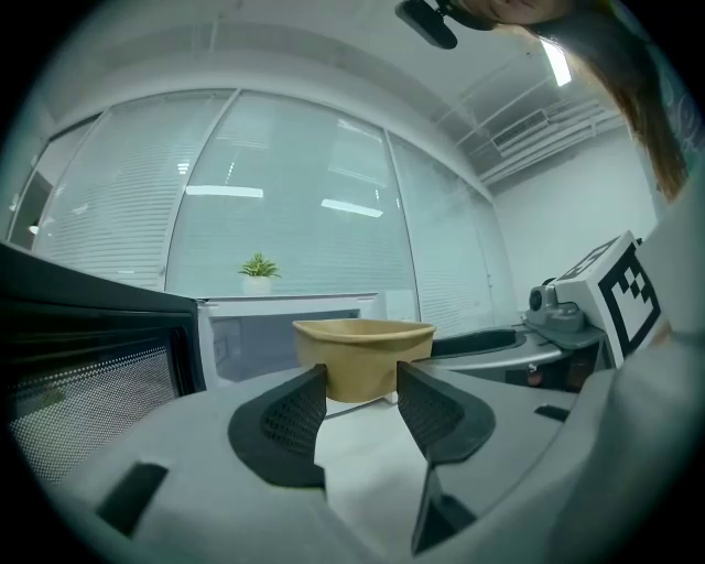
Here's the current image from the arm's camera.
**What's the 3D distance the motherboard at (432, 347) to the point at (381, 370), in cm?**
Motherboard not found

**Which of the two, the point at (441, 351) or the point at (263, 187), is further from the camera?**
The point at (263, 187)

